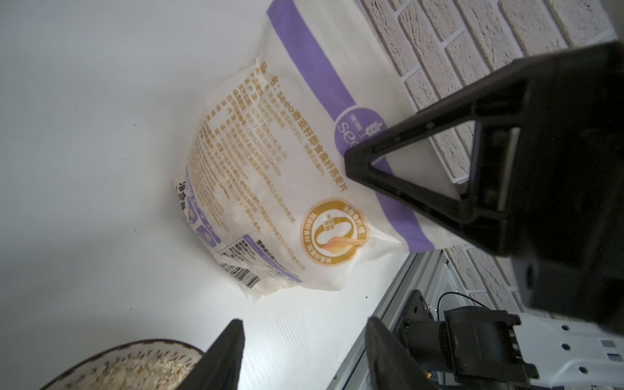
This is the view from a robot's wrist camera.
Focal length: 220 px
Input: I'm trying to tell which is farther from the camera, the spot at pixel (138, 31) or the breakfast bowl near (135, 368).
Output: spot at pixel (138, 31)
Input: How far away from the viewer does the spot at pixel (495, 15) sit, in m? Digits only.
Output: 0.403
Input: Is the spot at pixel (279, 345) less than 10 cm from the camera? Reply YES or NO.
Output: NO
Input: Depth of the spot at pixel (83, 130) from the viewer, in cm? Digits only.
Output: 18.0
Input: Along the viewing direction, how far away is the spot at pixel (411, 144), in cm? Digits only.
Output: 10.5
